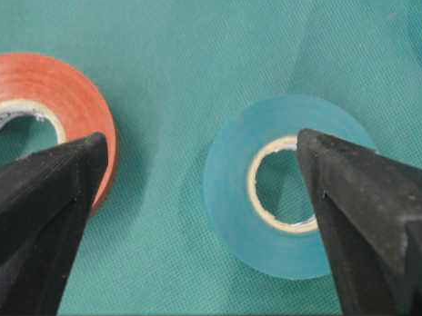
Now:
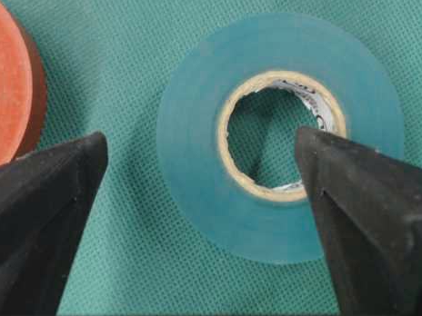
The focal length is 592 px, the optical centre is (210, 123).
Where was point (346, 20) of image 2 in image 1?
[342, 100]
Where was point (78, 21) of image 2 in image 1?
[144, 98]
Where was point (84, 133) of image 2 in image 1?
[146, 181]
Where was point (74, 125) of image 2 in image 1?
[139, 175]
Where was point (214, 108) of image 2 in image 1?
[245, 162]
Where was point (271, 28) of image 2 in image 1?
[287, 105]
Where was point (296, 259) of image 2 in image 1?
[306, 275]
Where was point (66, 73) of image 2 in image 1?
[134, 135]
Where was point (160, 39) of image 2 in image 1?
[204, 112]
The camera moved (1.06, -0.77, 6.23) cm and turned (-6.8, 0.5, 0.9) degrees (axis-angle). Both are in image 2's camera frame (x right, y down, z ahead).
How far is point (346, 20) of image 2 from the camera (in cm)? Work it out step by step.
Match in image 1: (342, 100)
Lens distortion: small
Without the rotation = (342, 100) rotated by (6.8, -0.5, -0.9) degrees = (337, 27)
Shift in x = 337 − 346 = -9 px, too small to triangulate
Depth ≈ 19.1 cm
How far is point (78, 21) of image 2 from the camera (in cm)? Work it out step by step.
Match in image 1: (144, 98)
Lens distortion: small
Without the rotation = (144, 98) rotated by (6.8, -0.5, -0.9) degrees = (137, 28)
Shift in x = 137 − 78 = 59 px
Pixels from centre = 137 − 210 = -73 px
Depth = (focal length × move right − pixels from centre × move ahead) / shift = (592 × 1.06 − (-73) × 6.23) / 59 = (627.52 − (-454.79)) / 59 = 1082.31 / 59 = 18.3 cm
